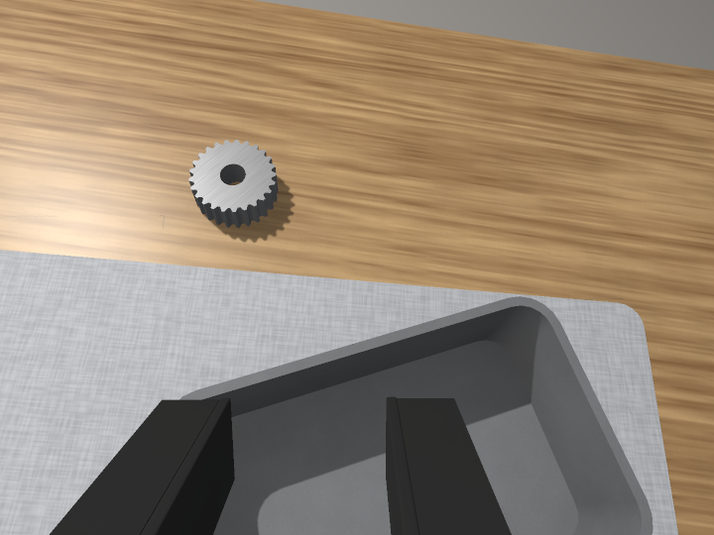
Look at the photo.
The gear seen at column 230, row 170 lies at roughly 30.8cm from the camera.
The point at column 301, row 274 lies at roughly 29.8cm from the camera.
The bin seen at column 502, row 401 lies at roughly 27.3cm from the camera.
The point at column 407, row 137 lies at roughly 34.2cm from the camera.
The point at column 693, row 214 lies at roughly 33.4cm from the camera.
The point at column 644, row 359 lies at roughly 29.1cm from the camera.
